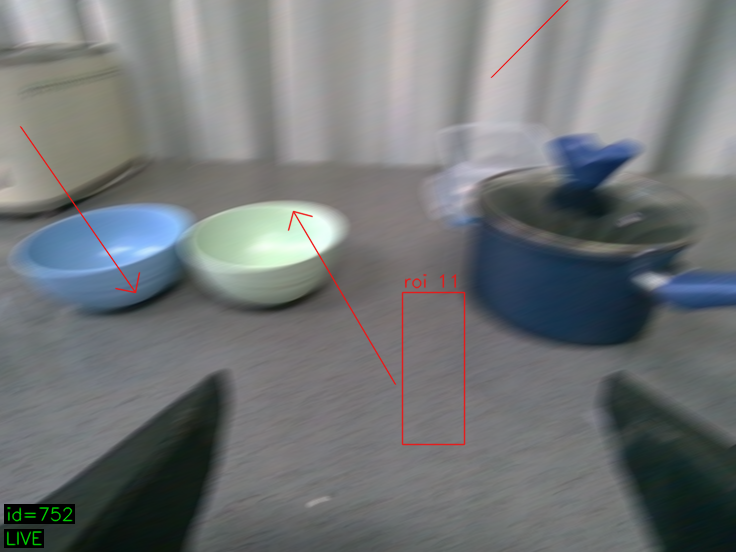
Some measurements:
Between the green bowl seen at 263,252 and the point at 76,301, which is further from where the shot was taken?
The green bowl seen at 263,252
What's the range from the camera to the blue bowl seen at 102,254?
43.9 cm
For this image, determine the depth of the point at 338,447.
27.1 cm
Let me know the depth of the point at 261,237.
45.8 cm
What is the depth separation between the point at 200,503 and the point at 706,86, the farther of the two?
59.9 cm
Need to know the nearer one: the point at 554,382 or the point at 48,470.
The point at 48,470
